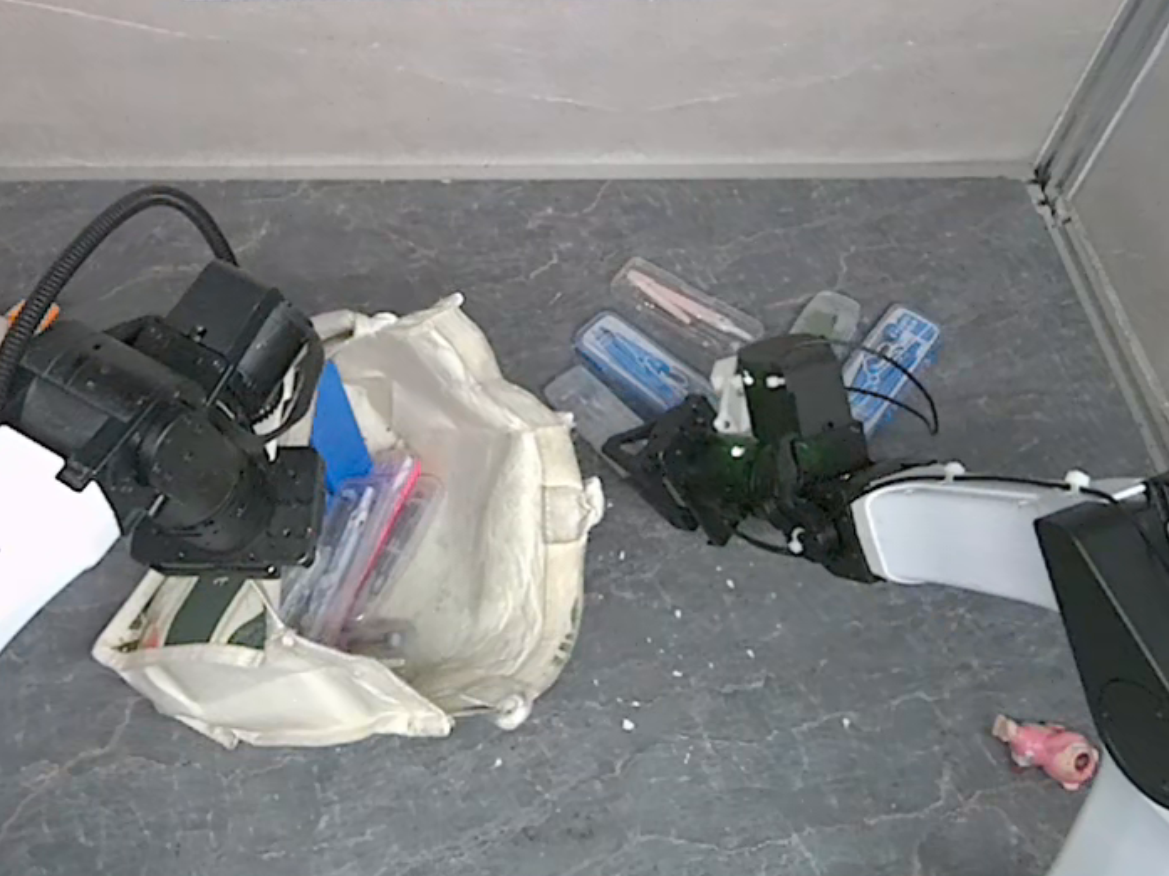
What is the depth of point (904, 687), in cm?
90.5
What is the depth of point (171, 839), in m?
0.834
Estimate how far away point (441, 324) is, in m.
0.809
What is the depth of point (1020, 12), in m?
1.128
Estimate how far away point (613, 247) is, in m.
1.179
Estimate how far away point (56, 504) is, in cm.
47.0
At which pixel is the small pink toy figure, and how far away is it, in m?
(1052, 750), 0.842 m
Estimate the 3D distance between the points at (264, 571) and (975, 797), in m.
0.549
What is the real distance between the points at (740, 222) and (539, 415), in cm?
48.0
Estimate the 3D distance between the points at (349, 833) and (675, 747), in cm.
23.8
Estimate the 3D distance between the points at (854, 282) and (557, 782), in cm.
55.6
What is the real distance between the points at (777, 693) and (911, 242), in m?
0.492
